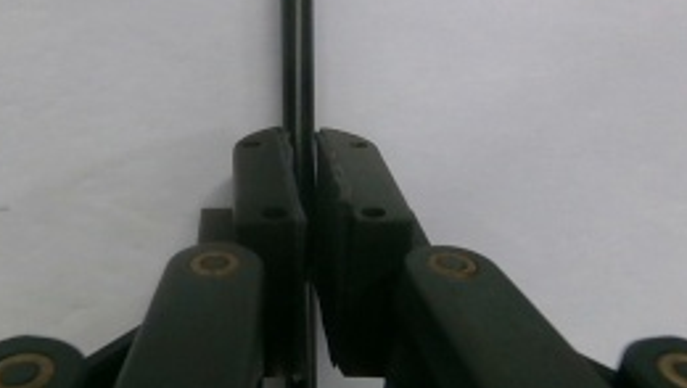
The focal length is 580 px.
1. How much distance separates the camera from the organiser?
I'd need a view that shows the organiser, and this one doesn't.
